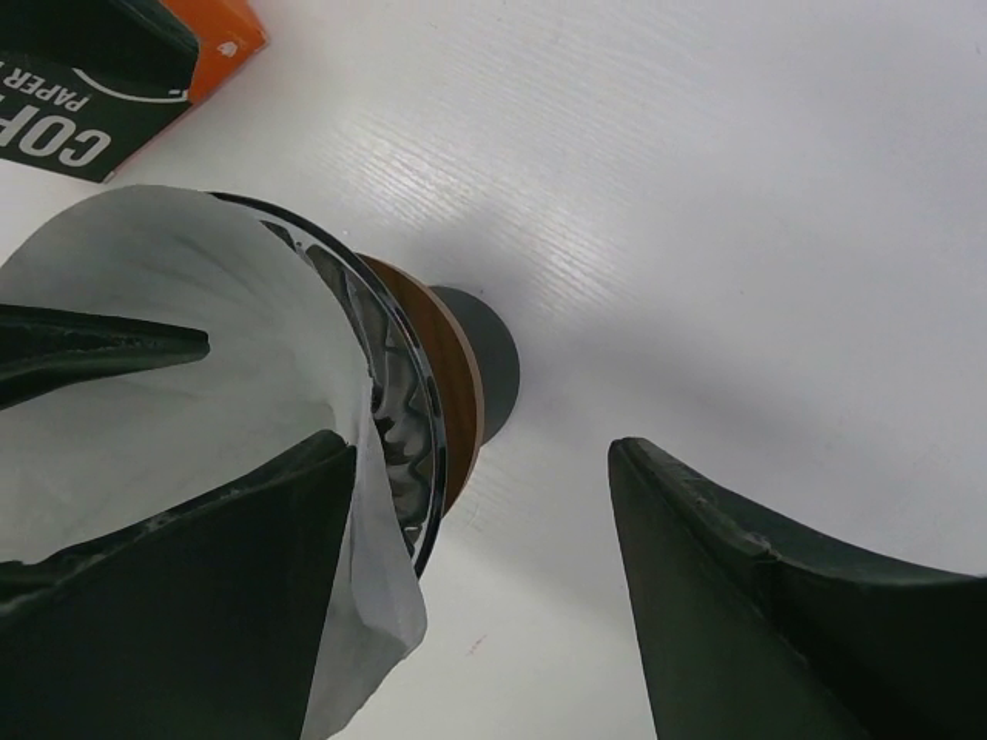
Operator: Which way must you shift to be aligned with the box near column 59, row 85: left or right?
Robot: Left.
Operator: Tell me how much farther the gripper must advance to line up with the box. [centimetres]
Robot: 19.4 cm.
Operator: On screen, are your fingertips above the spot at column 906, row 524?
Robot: Yes.
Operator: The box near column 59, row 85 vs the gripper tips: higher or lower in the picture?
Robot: Higher.
